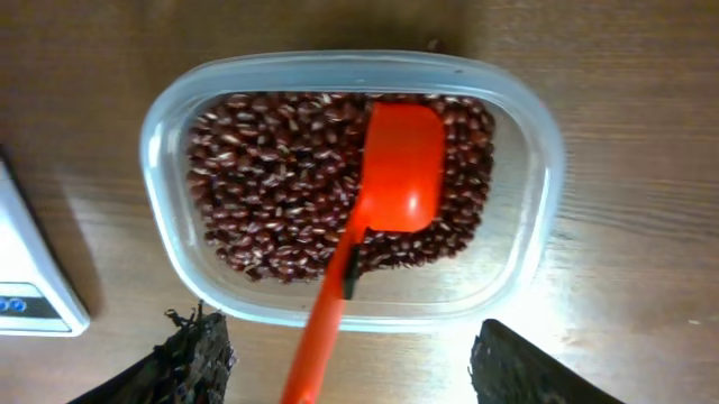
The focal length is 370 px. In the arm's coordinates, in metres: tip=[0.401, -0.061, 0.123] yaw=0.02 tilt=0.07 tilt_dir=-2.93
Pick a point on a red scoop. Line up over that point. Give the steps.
Red scoop: at (400, 168)
Where the gripper would land: (366, 226)
Error right in the picture ≈ 0.012 m
Error up in the picture ≈ 0.023 m
Picture right, in the arm's axes = (cos(yaw), sin(yaw)) = (cos(0.02), sin(0.02)) = (1.000, 0.020)
Picture up, in the arm's axes = (-sin(yaw), cos(yaw)) = (-0.020, 1.000)
Move = error right · picture right + error up · picture up = 0.012 · (1.000, 0.020) + 0.023 · (-0.020, 1.000) = (0.012, 0.023) m
Goal = tip + move = (0.401, -0.061) + (0.012, 0.023) = (0.413, -0.038) m
Distance to move = √(0.012² + 0.023²) = 0.026 m
Lined up already (within 0.02 m)? 0.026 ≥ 0.02, so no
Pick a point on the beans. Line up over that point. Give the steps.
Beans: at (270, 178)
Where the gripper would land: (366, 226)
Error right in the picture ≈ -0.043 m
Error up in the picture ≈ 0.013 m
Picture right, in the arm's axes = (cos(yaw), sin(yaw)) = (cos(0.02), sin(0.02)) = (1.000, 0.020)
Picture up, in the arm's axes = (-sin(yaw), cos(yaw)) = (-0.020, 1.000)
Move = error right · picture right + error up · picture up = -0.043 · (1.000, 0.020) + 0.013 · (-0.020, 1.000) = (-0.043, 0.012) m
Goal = tip + move = (0.401, -0.061) + (-0.043, 0.012) = (0.358, -0.049) m
Distance to move = √((-0.043)² + 0.012²) = 0.045 m
Lined up already (within 0.02 m)? 0.045 ≥ 0.02, so no
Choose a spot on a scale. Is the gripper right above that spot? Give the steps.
Scale: at (27, 293)
Where the gripper would land: (366, 226)
Error right in the picture ≈ -0.243 m
Error up in the picture ≈ -0.099 m
Picture right, in the arm's axes = (cos(yaw), sin(yaw)) = (cos(0.02), sin(0.02)) = (1.000, 0.020)
Picture up, in the arm's axes = (-sin(yaw), cos(yaw)) = (-0.020, 1.000)
Move = error right · picture right + error up · picture up = -0.243 · (1.000, 0.020) + (-0.099) · (-0.020, 1.000) = (-0.241, -0.104) m
Goal = tip + move = (0.401, -0.061) + (-0.241, -0.104) = (0.160, -0.165) m
Distance to move = √((-0.241)² + (-0.104)²) = 0.262 m
Lined up (within 0.02 m)? 0.262 ≥ 0.02, so no
